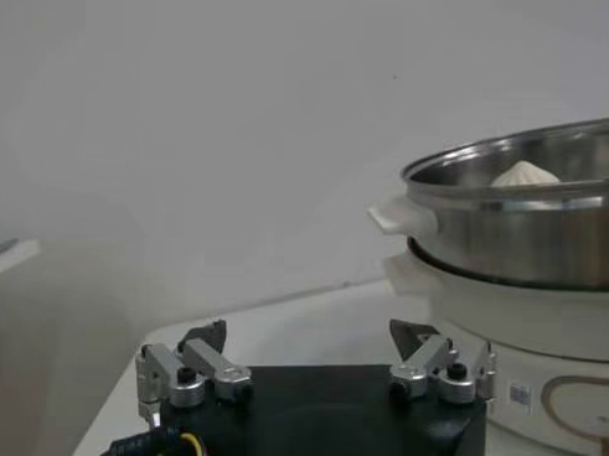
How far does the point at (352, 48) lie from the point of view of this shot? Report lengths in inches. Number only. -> 24.6
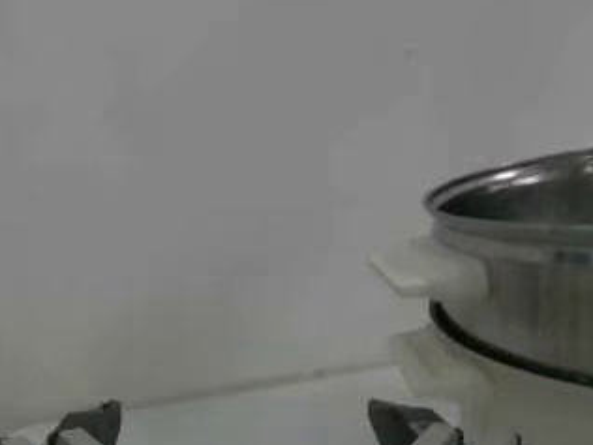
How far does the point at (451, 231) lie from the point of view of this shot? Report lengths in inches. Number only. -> 13.8
